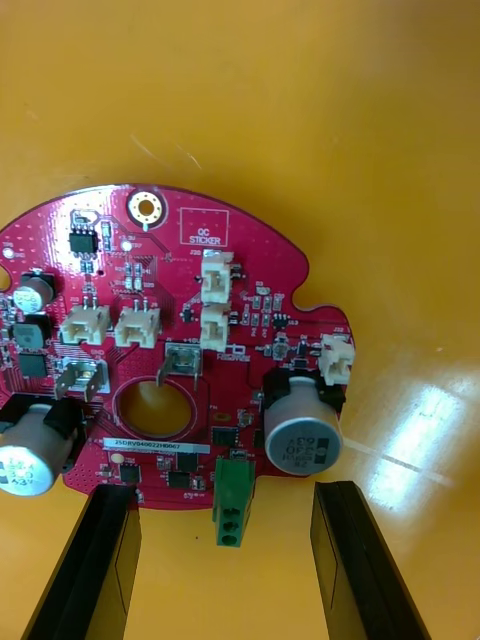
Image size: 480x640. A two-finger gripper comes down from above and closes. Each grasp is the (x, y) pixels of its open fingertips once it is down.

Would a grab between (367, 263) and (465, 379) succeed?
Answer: No

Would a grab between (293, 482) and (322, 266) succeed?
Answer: Yes

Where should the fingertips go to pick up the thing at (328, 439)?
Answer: [[250, 347], [351, 445]]

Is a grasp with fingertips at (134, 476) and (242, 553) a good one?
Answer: No

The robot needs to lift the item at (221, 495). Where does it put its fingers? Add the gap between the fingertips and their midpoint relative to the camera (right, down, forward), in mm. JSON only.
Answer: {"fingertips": [[170, 485], [294, 494]], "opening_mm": 33, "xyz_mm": [1, 48, 105]}

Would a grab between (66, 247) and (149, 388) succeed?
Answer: Yes

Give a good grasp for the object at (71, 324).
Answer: [[107, 260], [122, 376]]

